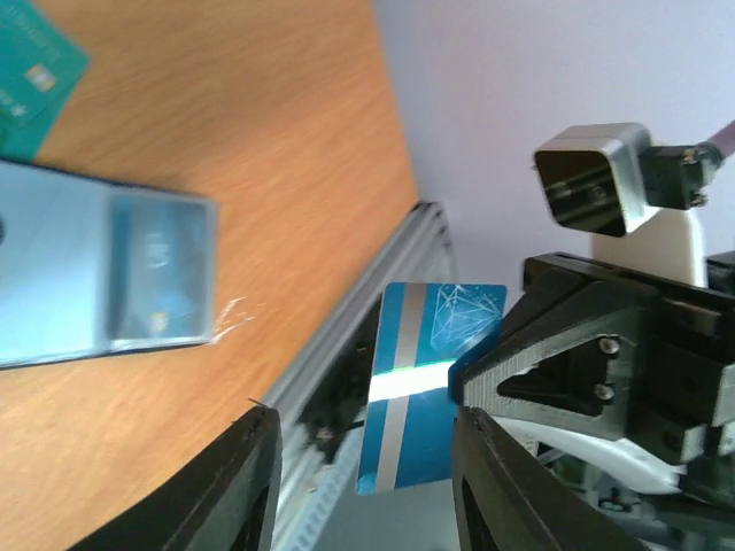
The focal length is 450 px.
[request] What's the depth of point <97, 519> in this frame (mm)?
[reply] 259
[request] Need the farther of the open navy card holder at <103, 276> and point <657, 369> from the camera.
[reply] open navy card holder at <103, 276>
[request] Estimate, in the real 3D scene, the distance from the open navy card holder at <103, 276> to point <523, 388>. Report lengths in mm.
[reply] 225
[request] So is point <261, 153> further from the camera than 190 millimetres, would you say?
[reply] Yes.
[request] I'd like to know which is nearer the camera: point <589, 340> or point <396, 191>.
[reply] point <589, 340>
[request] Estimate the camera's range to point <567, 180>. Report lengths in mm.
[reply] 200
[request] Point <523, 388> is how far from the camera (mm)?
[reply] 191
